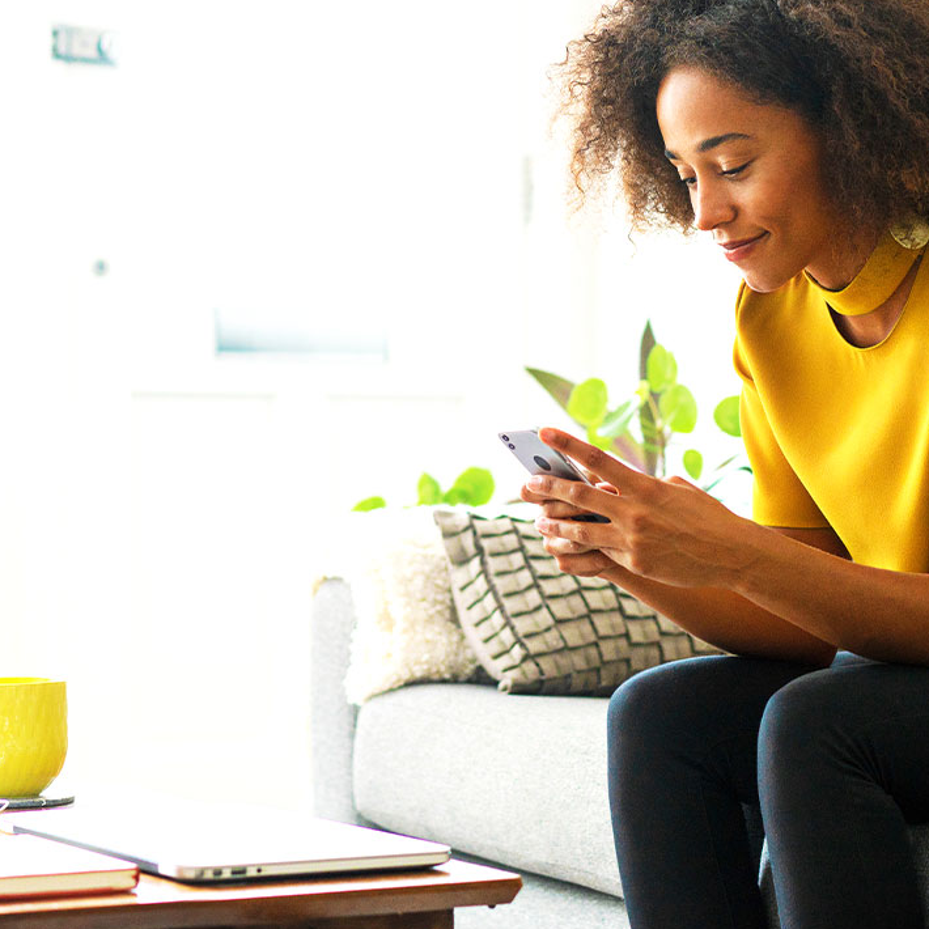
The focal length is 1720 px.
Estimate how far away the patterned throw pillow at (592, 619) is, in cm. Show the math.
Edges: (435, 511), (656, 665)
Actual size ≈ 33.2 cm
Size in the image = √((656 − 435)² + (665 − 511)²) = 269 px
Depth = focal length × actual size / size in the image = 1720 × 33.2 / 269 = 212.3 cm
